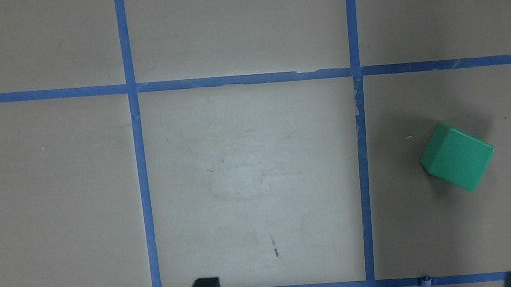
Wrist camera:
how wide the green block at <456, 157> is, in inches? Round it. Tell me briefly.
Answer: In reality, the green block at <456, 157> is 2 in wide.
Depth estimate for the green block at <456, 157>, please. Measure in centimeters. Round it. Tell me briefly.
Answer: From where the picture was taken, the green block at <456, 157> is about 45 cm away.
